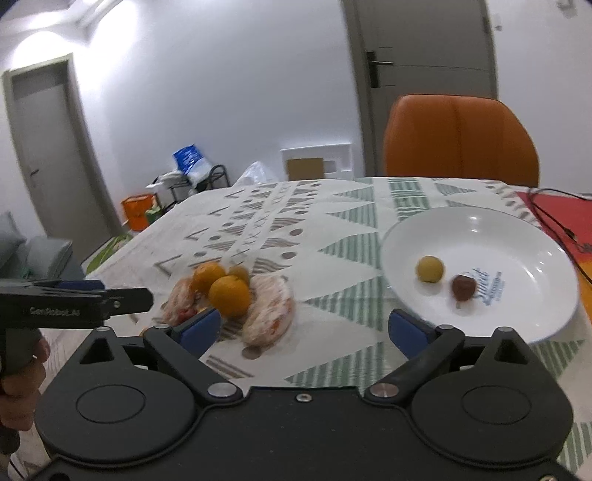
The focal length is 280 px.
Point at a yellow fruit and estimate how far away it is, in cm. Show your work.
Position in the image: (430, 269)
Edges: (428, 283), (430, 255)
Span in pixels = sqrt((430 - 428)^2 + (283 - 255)^2) = 28 px
True span: about 2.6 cm
Depth = focal length * true span / span in pixels = 280 * 2.6 / 28 = 26.0 cm
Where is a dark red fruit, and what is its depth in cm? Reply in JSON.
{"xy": [463, 287], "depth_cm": 21.1}
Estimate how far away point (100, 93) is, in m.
1.826
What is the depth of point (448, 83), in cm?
125.3
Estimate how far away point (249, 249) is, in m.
0.352
